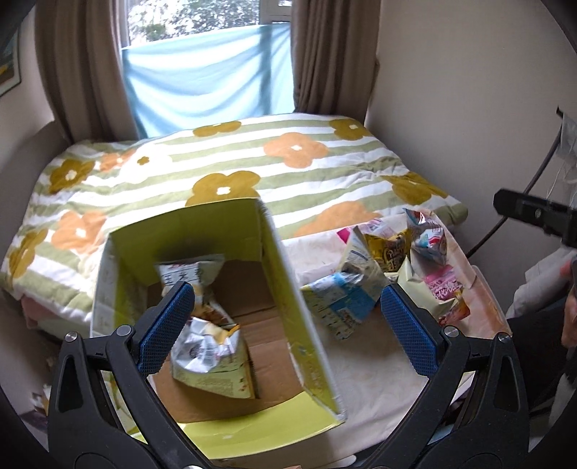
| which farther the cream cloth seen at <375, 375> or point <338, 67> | Point <338, 67>. |
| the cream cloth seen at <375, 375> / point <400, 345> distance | 7.1 centimetres. |
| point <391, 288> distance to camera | 10.1 centimetres. |
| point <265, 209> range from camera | 32.3 centimetres. |
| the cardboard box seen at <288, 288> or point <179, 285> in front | Point <179, 285>. |
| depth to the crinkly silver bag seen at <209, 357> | 22.4 centimetres. |
